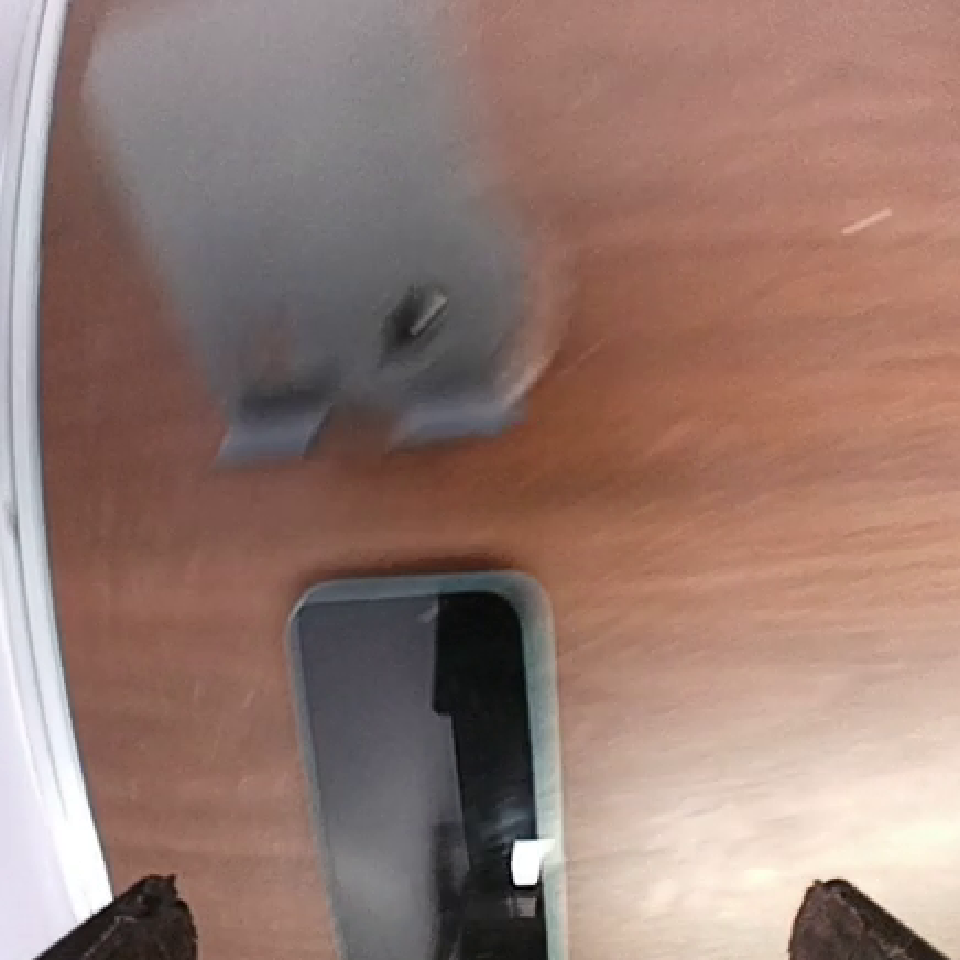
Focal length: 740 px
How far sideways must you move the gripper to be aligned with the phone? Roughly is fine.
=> left: 20 millimeters
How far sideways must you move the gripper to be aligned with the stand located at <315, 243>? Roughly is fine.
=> left: 54 millimeters
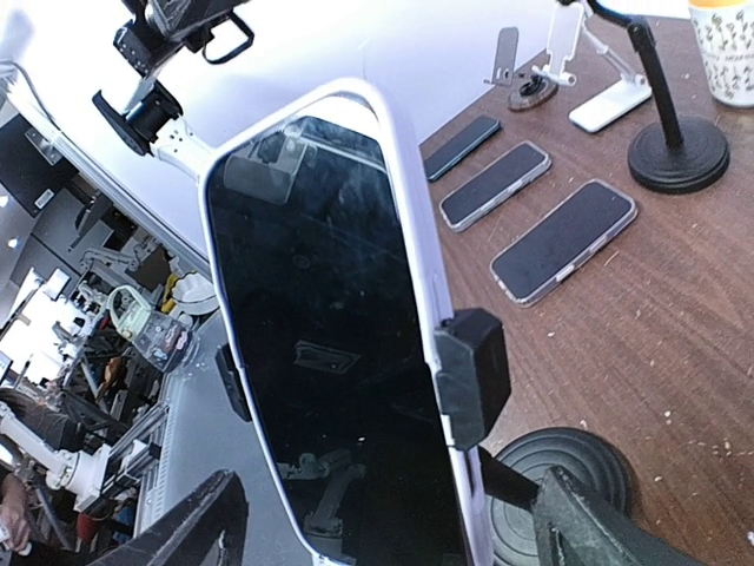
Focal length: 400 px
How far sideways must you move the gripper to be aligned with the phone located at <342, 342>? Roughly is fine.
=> left: 12 millimeters
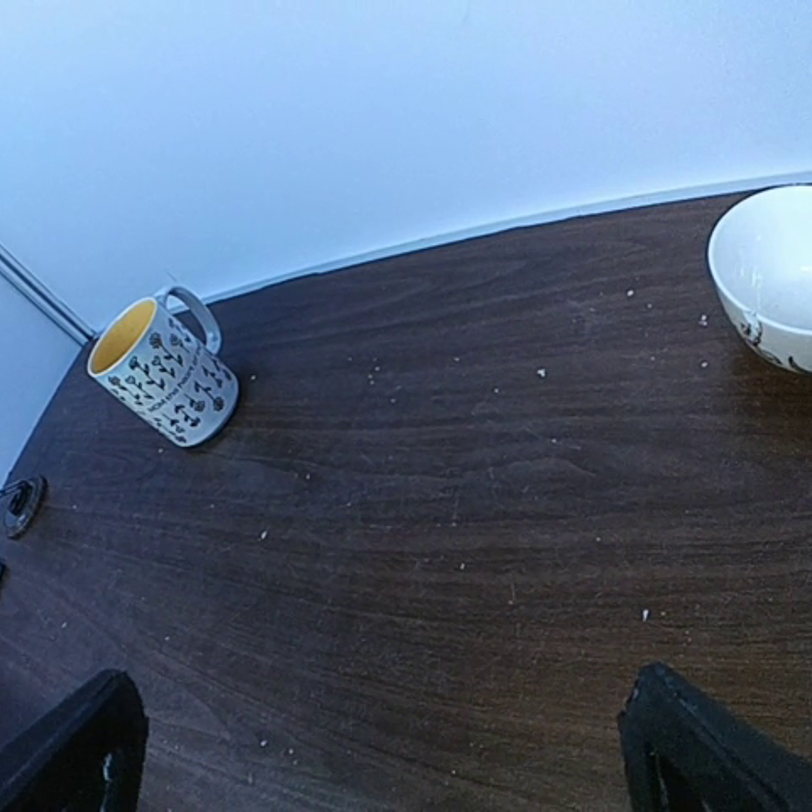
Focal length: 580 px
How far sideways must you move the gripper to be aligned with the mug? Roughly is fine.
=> left: 177 millimeters
